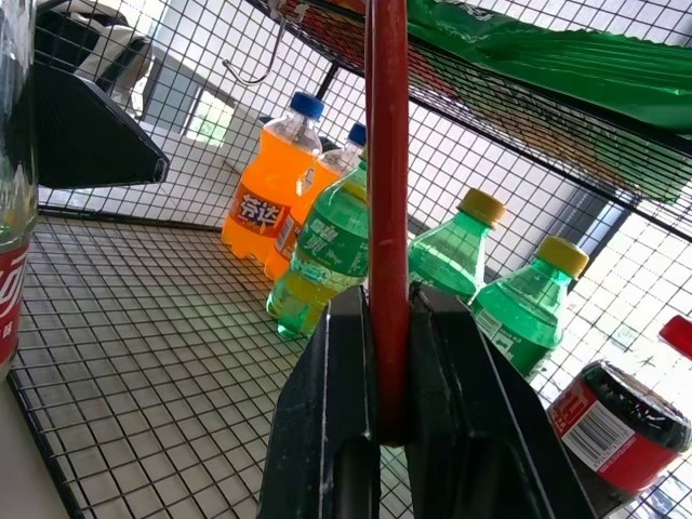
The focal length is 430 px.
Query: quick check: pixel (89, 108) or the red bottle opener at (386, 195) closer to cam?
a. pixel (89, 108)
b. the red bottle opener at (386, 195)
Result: b. the red bottle opener at (386, 195)
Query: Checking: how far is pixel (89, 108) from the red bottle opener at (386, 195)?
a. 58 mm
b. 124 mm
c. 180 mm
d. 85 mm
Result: d. 85 mm
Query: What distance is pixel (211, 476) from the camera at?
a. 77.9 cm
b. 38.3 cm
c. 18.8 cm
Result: c. 18.8 cm
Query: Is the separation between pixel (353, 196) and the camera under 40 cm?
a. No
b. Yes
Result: b. Yes
